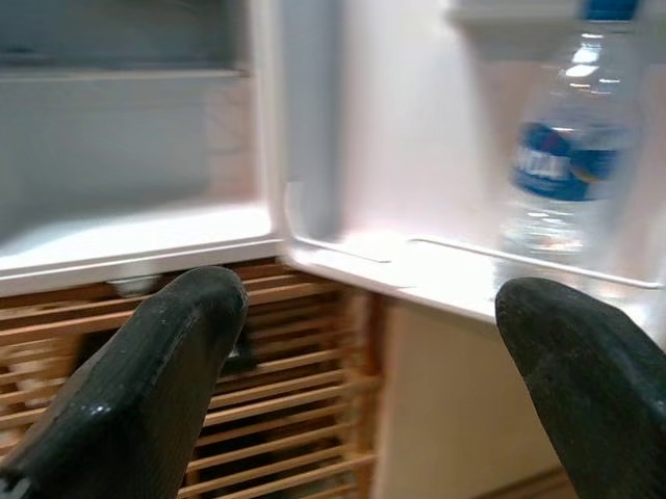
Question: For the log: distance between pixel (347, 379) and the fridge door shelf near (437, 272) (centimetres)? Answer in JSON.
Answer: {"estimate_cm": 37.4}

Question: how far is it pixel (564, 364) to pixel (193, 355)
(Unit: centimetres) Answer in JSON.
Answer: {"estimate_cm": 6.5}

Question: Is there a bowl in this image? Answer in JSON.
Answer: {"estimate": false}

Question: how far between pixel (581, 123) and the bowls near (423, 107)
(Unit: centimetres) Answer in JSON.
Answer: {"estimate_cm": null}

